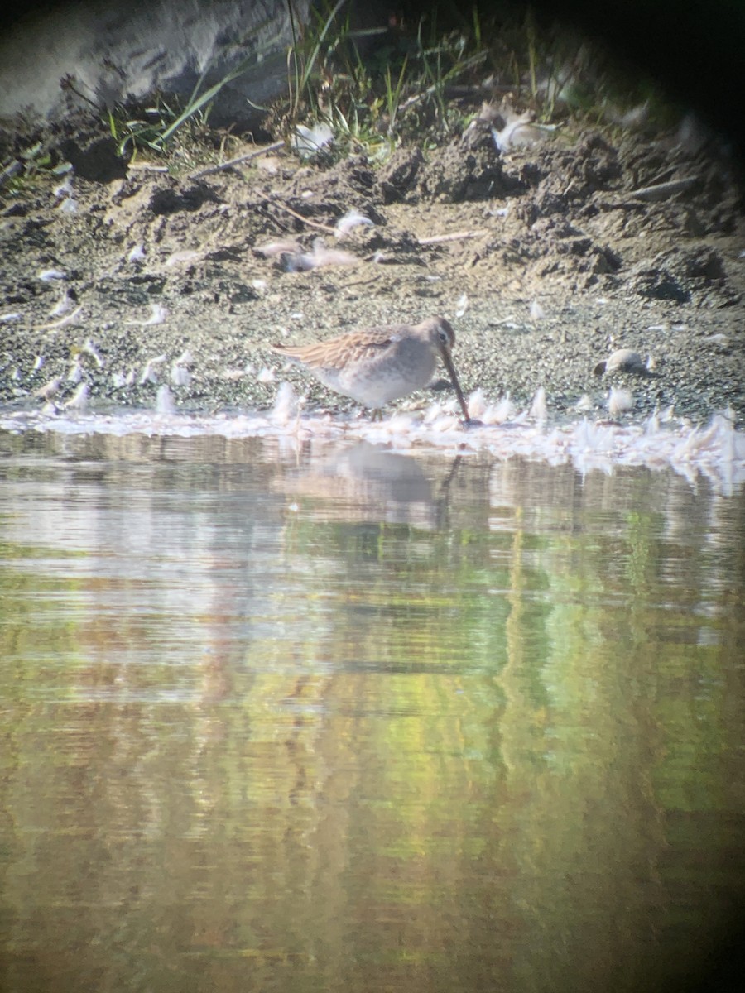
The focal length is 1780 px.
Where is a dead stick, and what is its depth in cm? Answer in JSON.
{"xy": [238, 160], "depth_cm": 236.4}
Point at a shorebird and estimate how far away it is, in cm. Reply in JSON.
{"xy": [381, 361], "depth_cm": 189.2}
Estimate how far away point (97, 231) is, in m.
2.37
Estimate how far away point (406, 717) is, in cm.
112.7
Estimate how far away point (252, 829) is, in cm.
104.6
